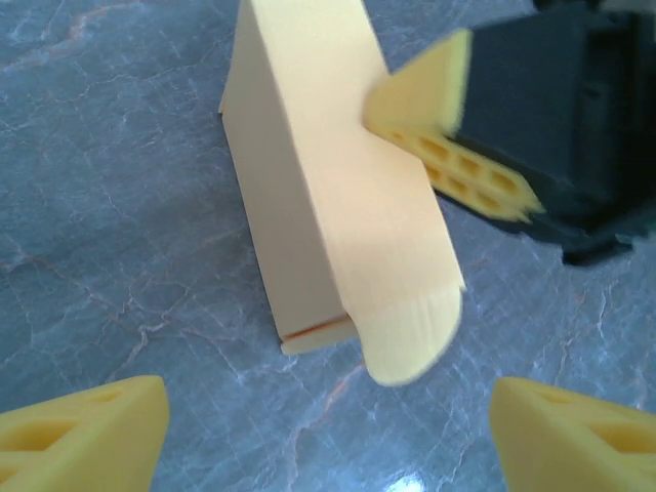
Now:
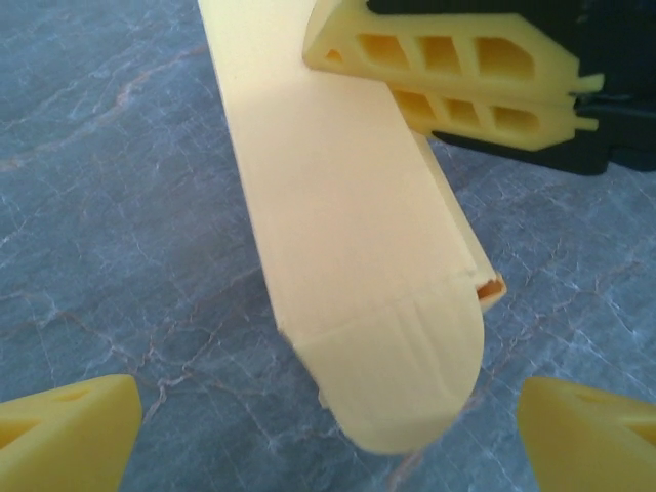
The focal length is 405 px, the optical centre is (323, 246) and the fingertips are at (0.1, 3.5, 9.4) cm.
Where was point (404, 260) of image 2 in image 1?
[425, 276]
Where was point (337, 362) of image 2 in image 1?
[379, 331]
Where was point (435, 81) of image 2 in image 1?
[455, 172]
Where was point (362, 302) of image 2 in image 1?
[398, 296]
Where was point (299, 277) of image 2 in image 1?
[361, 279]
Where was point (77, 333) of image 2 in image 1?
[51, 280]
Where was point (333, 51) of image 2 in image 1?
[398, 134]
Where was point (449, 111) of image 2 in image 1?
[450, 183]
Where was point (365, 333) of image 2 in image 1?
[398, 316]
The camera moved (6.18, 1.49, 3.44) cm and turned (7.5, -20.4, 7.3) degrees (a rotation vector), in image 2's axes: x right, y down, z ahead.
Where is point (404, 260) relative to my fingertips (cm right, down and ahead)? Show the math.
Match in image 1: (425, 276)
Lens distortion: small
With the camera's turn undone = (425, 276) rotated by (-7.5, 20.4, -7.3) degrees = (613, 315)
Shift in x = 613 − 404 = 209 px
Pixels from centre = 613 − 323 = 290 px
Depth = (focal length × move right − pixels from centre × move ahead) ÷ shift = (405 × 6.18 − 290 × 3.44) ÷ 209 = (2502.9 − 997.6) ÷ 209 = 1505.3 ÷ 209 = 7.2 cm
Right of the camera = (x − centre x) × depth ÷ focal length = (404 − 323) × 7.2 ÷ 405 = 1.4 cm
Down from the camera = (y − centre y) × depth ÷ focal length = (260 − 246) × 7.2 ÷ 405 = 0.2 cm
Offset = (right, down, depth) − fingertips = (1.4, 0.2, 7.2) − (0.1, 3.5, 9.4) = (1.3, -3.3, -2.2) cm
Between the fingers? no
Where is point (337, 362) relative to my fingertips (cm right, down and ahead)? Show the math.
Match in image 1: (379, 331)
Lens distortion: small
With the camera's turn undone = (379, 331) rotated by (-7.5, 20.4, -7.3) degrees = (563, 385)
Shift in x = 563 − 337 = 226 px
Pixels from centre = 563 − 323 = 240 px
Depth = (focal length × move right − pixels from centre × move ahead) ÷ shift = (405 × 6.18 − 240 × 3.44) ÷ 226 = (2502.9 − 825.6) ÷ 226 = 1677.3 ÷ 226 = 7.4 cm
Right of the camera = (x − centre x) × depth ÷ focal length = (337 − 323) × 7.4 ÷ 405 = 0.3 cm
Down from the camera = (y − centre y) × depth ÷ focal length = (362 − 246) × 7.4 ÷ 405 = 2.1 cm
Offset = (right, down, depth) − fingertips = (0.3, 2.1, 7.4) − (0.1, 3.5, 9.4) = (0.2, -1.4, -2.0) cm
Between the fingers? no
